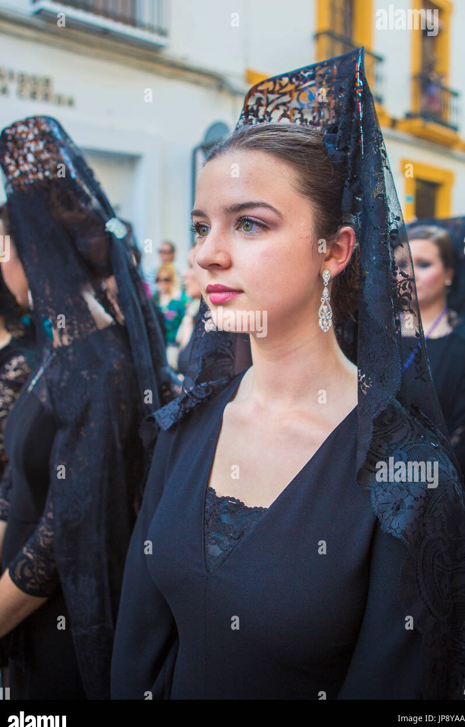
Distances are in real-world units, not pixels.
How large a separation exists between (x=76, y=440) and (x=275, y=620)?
0.82m

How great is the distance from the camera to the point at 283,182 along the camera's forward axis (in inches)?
47.0

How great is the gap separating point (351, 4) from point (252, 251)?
33.5 ft

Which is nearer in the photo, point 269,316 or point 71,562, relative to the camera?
point 269,316

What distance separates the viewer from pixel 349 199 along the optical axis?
1253mm

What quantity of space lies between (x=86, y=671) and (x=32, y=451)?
0.62 meters

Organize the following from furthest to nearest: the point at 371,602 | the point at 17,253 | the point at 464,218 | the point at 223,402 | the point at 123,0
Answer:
the point at 123,0, the point at 464,218, the point at 17,253, the point at 223,402, the point at 371,602

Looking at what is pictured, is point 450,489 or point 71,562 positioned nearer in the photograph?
point 450,489

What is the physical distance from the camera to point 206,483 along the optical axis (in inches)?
50.5

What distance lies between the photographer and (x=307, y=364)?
128cm

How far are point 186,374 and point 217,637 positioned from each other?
2.08 feet

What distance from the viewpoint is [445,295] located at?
2.96 meters

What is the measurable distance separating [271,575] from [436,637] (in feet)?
0.95

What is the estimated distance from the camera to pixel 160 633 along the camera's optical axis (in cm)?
134

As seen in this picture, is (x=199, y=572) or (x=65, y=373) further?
(x=65, y=373)

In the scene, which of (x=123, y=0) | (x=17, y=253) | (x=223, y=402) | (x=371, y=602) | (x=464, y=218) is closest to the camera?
(x=371, y=602)

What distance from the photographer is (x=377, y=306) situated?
115 centimetres

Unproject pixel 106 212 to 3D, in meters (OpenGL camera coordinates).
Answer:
(-0.38, 0.46, -1.83)

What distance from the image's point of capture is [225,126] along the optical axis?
22.9 ft

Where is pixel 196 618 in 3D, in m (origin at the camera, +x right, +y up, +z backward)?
(-0.07, -0.50, -1.18)

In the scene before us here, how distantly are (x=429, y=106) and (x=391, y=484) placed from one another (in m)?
11.2

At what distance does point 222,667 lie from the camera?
3.82 feet

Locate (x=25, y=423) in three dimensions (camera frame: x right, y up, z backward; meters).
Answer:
(-0.61, -0.18, -1.78)
